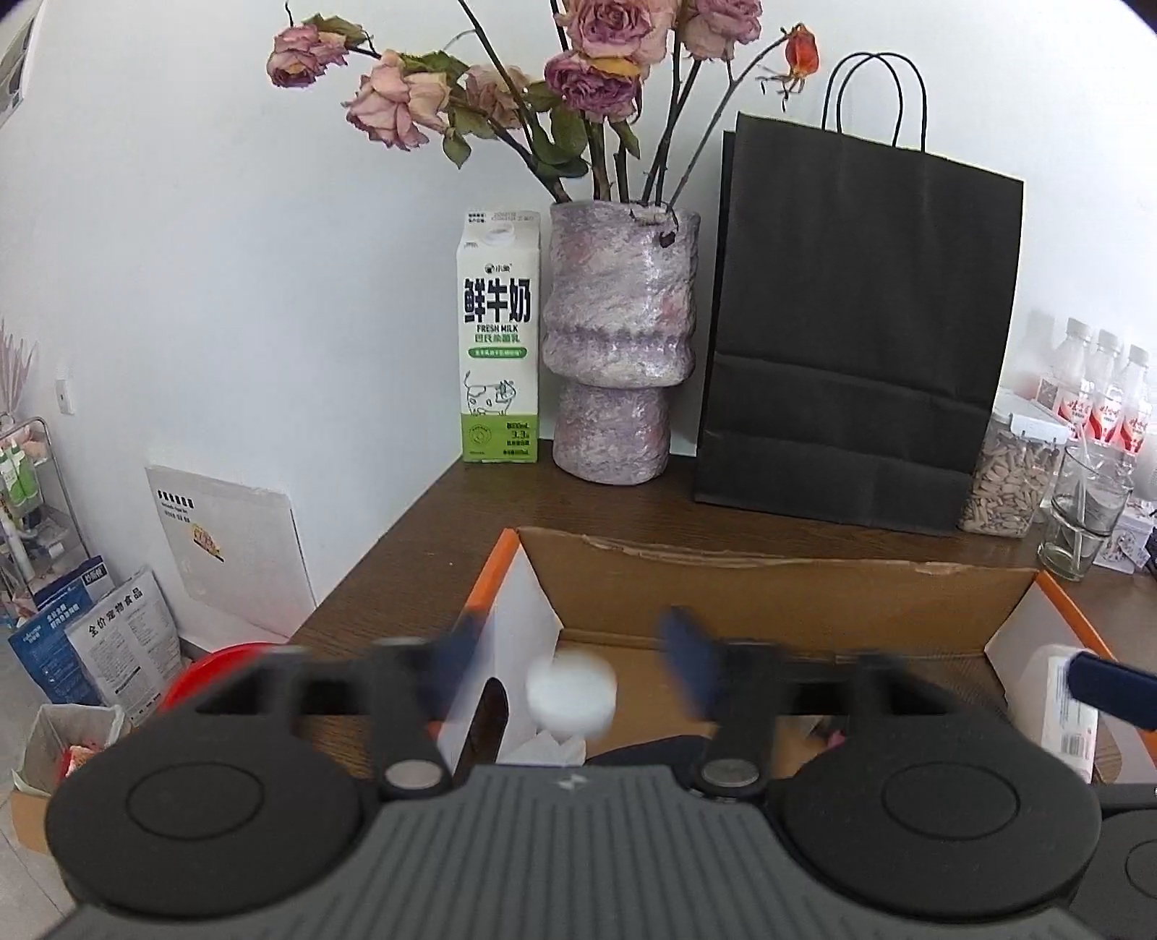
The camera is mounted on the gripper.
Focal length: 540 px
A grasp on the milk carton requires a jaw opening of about 7.0cm.
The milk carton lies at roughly 43.4cm from the camera.
